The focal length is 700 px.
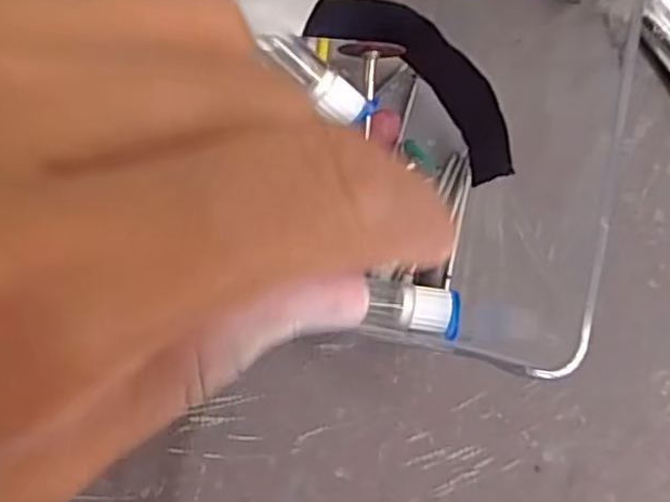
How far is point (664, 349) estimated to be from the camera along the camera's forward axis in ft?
0.726

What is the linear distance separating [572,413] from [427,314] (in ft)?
0.211

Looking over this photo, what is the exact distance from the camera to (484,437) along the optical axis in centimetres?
20.6

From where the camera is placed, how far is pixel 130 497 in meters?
0.181

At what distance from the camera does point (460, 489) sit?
0.665 feet

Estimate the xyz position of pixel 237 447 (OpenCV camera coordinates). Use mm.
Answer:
(-27, 55, 189)

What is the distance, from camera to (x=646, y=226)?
22.4 centimetres

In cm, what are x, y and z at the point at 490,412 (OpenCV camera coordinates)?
(4.6, 4.8, 20.7)

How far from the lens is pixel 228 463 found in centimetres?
18.8

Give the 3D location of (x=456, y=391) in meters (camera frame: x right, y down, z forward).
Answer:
(0.035, 0.042, 0.206)

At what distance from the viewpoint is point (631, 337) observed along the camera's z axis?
0.716 ft

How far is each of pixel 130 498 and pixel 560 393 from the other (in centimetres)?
12.9

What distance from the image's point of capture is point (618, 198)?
8.77 inches

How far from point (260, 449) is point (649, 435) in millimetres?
120

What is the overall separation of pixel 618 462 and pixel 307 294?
156 millimetres

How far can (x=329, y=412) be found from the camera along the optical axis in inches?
7.71
